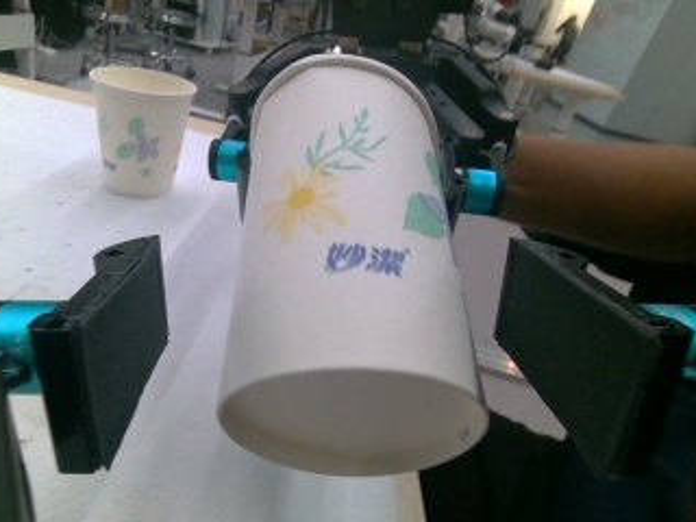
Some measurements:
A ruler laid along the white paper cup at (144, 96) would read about 98 millimetres.
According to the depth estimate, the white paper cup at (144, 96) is 311 millimetres from the camera.
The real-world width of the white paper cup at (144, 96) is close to 59 millimetres.
